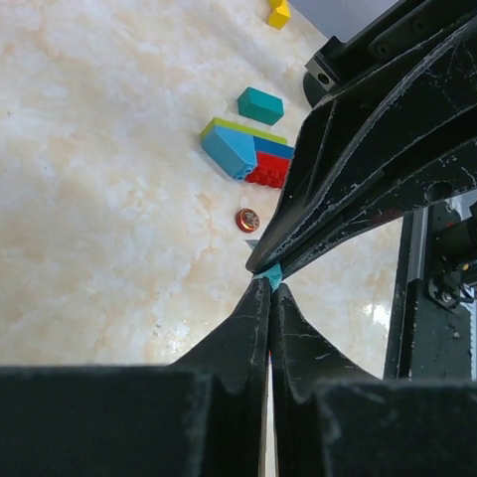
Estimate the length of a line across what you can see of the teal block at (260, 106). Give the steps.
Real size ≈ 5.5 cm
Endpoints: (239, 99), (282, 114)
Size in pixels = sqrt((282 - 239)^2 + (114 - 99)^2) = 46 px
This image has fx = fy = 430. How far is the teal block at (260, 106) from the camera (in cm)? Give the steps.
Depth = focal length * real size / size in pixels = 430 * 5.5 / 46 = 51.4 cm
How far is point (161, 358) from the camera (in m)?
0.354
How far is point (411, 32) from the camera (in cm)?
14.1
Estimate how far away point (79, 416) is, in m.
0.031
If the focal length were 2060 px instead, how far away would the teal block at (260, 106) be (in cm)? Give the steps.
Depth = focal length * real size / size in pixels = 2060 * 5.5 / 46 = 246.3 cm
